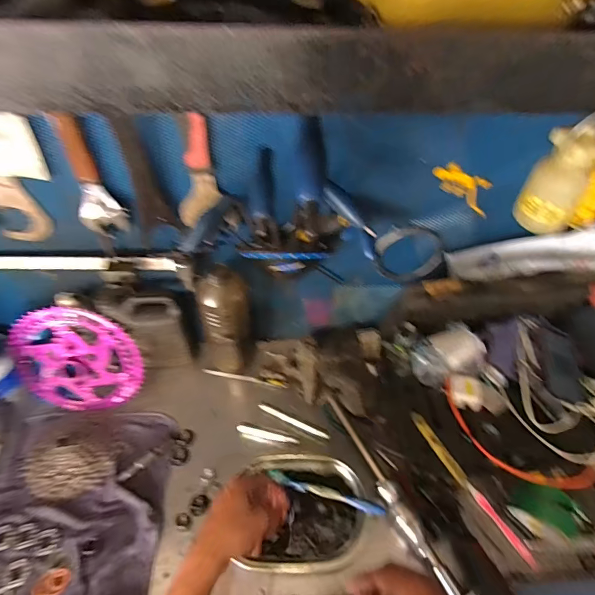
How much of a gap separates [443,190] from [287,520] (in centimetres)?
50.6

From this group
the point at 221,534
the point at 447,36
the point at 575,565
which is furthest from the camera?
the point at 575,565

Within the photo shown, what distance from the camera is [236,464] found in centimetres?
70.9

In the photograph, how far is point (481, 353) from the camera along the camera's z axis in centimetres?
67.8

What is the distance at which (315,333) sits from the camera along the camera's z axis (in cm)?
83.9

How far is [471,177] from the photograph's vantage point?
1.854 ft

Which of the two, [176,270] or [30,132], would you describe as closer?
[30,132]

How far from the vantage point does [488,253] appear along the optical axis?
64.0 centimetres

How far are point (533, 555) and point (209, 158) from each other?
2.381 ft

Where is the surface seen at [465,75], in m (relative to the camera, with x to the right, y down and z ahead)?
(0.104, -0.137, 0.233)

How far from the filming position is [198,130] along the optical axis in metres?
0.482

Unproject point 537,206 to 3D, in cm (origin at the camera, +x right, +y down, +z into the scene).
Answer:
(19.1, -7.3, 30.2)

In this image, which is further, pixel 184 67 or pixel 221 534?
pixel 221 534

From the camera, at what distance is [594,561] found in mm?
583

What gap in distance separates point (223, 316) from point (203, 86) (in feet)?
1.464

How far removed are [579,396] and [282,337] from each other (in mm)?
546

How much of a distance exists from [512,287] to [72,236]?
67.2 centimetres

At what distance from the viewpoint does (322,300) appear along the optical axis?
0.760m

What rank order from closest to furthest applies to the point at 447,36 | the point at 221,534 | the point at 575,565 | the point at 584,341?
the point at 447,36
the point at 221,534
the point at 575,565
the point at 584,341

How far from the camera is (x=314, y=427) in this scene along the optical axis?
0.715 m

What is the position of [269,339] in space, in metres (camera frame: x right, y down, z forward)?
(-0.056, 0.086, 0.861)

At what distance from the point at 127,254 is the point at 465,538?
2.103 ft

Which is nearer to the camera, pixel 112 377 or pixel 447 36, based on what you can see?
pixel 447 36
